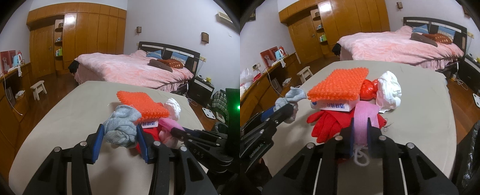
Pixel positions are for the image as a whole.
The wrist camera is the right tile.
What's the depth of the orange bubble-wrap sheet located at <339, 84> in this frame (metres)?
approximately 0.167 m
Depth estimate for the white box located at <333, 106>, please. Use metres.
approximately 0.169 m
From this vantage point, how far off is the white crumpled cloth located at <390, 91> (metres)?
approximately 0.144 m
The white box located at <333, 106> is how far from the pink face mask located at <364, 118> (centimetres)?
approximately 7.6 cm
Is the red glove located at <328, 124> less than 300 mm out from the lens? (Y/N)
Y
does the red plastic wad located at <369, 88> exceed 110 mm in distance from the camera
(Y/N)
Y
